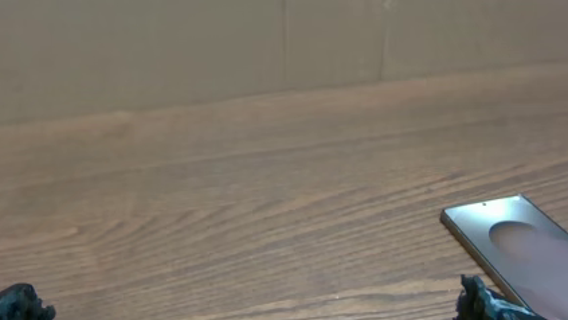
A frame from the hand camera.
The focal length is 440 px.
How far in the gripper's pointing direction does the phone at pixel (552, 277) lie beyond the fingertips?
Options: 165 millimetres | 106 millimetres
165 millimetres
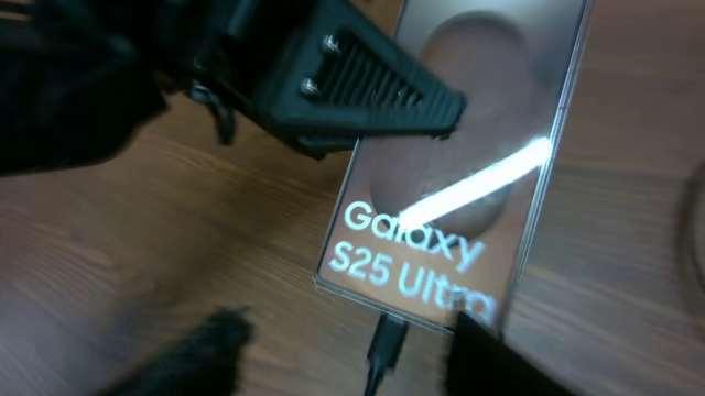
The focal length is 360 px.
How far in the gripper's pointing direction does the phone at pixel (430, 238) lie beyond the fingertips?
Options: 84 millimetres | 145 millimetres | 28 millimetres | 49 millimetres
49 millimetres
